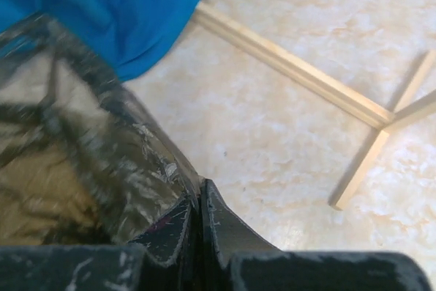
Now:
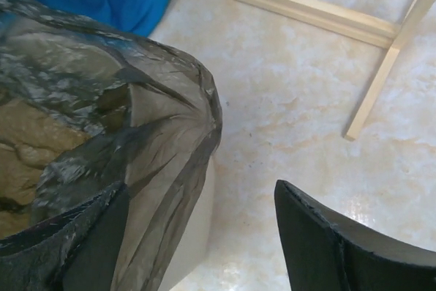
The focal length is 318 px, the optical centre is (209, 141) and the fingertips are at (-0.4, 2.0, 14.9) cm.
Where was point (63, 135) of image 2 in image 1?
[66, 181]
